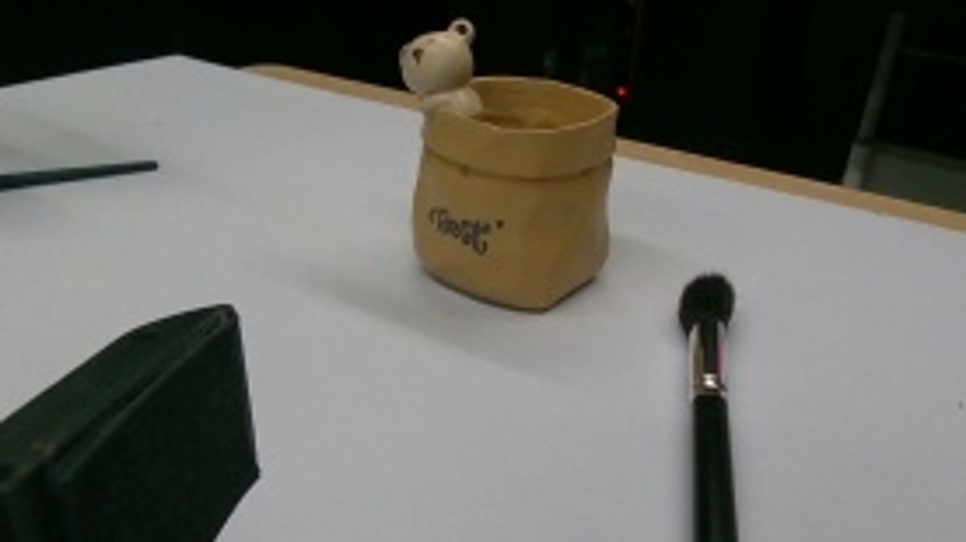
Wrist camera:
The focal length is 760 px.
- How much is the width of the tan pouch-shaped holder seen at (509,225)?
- 7.7 cm
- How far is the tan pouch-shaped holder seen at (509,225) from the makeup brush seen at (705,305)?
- 8.1 cm
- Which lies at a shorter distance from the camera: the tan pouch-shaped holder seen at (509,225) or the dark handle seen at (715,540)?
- the dark handle
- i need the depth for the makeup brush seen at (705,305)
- 29.0 cm
